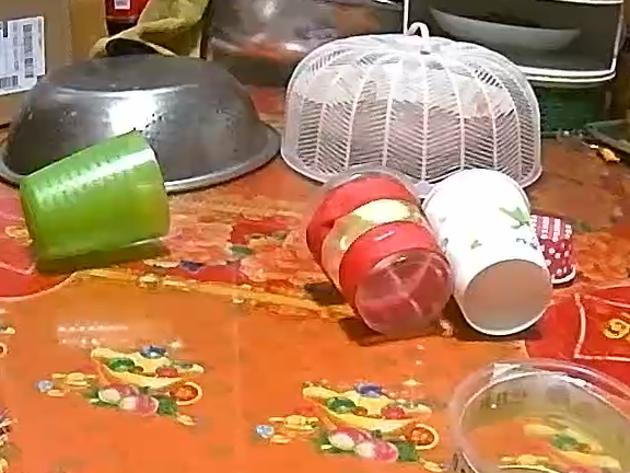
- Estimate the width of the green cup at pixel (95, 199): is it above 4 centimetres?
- Yes.
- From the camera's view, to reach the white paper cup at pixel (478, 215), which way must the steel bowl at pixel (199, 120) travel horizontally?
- Right.
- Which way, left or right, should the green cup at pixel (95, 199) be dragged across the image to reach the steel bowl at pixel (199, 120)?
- Right.
